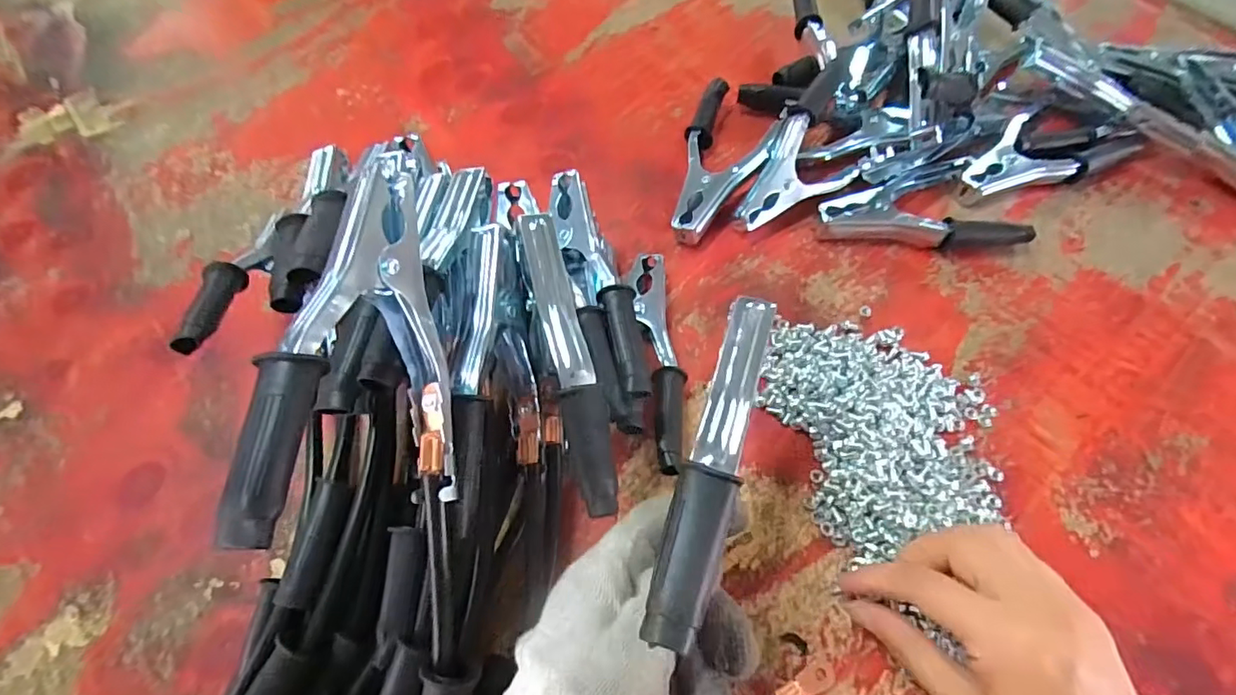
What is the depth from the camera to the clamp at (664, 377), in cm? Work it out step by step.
Edge pixels: (641, 254), (678, 471)
True size parallel to the image plane ≈ 14.0 cm
Apparent size = √((678 - 641)² + (471 - 254)²) = 220 px
Focal length ≈ 550 px
Distance = focal length × true size / apparent size = 550 × 14.0 / 220 = 35.0 cm
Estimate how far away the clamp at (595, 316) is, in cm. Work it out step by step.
Edge pixels: (567, 170), (641, 434)
True size parallel to the image plane ≈ 15.6 cm
Apparent size = √((641 - 567)² + (434 - 170)²) = 274 px
Distance = focal length × true size / apparent size = 550 × 15.6 / 274 = 31.3 cm
